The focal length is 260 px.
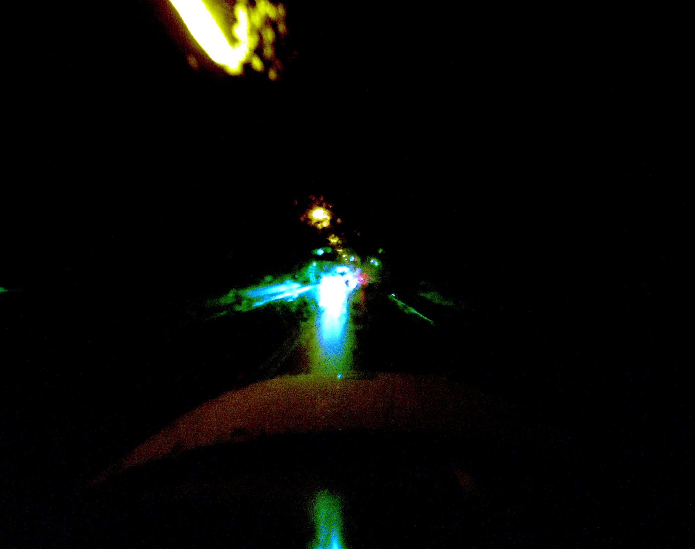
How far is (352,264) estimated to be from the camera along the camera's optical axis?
26079 millimetres

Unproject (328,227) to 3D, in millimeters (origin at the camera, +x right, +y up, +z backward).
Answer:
(-1807, 3410, -19790)

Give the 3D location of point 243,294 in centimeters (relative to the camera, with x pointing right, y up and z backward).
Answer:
(-646, -126, -1546)

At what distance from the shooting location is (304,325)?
756cm

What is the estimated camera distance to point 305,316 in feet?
29.3

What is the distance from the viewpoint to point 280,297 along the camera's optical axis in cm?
1756

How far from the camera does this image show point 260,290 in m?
18.3

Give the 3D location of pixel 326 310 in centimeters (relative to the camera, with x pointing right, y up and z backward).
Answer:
(-110, -153, -1088)

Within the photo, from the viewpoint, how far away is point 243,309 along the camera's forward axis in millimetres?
11753

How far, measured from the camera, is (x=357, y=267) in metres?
26.2

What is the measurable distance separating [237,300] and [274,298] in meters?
2.33

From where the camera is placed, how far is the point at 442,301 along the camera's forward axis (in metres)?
10.3

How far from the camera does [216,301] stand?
12.2 m

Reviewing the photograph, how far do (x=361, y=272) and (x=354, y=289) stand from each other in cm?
181
